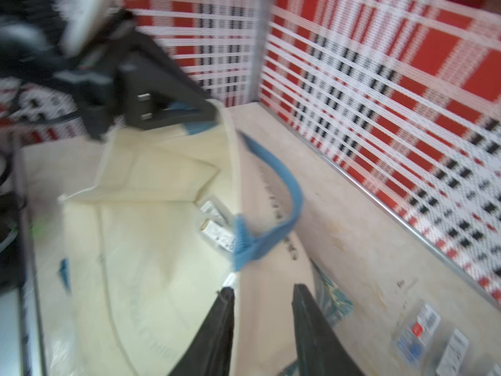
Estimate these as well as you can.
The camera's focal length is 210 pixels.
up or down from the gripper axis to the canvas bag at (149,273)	down
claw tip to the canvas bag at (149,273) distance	0.28 metres
